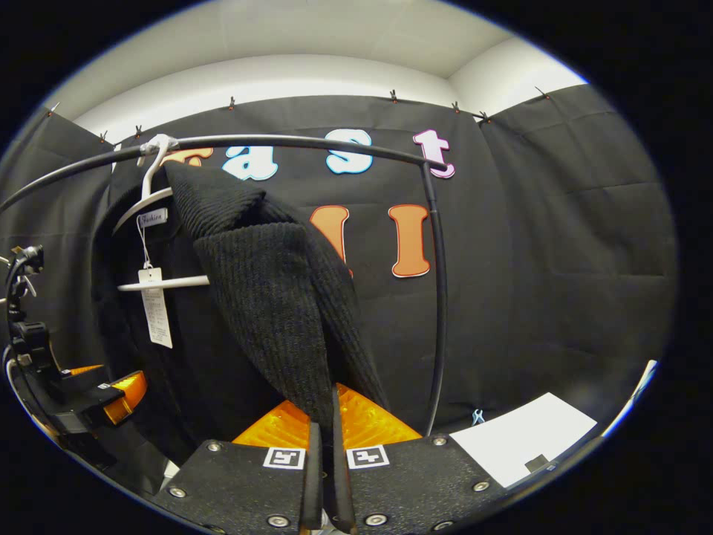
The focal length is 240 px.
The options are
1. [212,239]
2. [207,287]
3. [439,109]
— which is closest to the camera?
[212,239]

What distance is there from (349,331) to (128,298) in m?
0.278

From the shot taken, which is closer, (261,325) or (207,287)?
(261,325)

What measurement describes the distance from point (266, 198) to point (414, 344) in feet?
3.259

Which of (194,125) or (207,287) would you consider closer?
(207,287)

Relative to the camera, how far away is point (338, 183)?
91.7 cm

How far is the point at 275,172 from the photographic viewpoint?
874mm

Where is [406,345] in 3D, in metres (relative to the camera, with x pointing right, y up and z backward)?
(0.228, -0.379, -0.970)

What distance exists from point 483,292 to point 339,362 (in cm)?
114.3

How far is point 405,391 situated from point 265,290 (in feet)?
3.669

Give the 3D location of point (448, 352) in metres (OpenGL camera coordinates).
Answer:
(0.459, -0.456, -1.021)

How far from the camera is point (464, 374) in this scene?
1050 mm

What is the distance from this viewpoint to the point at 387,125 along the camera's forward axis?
3.212ft

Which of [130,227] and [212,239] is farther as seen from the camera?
[130,227]

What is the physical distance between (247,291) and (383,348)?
3.068ft

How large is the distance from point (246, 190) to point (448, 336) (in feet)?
3.616

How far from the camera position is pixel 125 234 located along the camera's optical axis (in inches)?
7.03

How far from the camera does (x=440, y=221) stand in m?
0.400

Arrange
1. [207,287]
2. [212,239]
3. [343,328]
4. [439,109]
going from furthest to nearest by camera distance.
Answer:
[439,109]
[207,287]
[343,328]
[212,239]

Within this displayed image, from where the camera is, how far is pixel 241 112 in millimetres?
852

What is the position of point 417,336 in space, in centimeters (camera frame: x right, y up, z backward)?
(27.4, -33.6, -98.0)

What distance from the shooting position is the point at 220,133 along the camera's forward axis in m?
0.829

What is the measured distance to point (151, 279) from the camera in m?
0.183
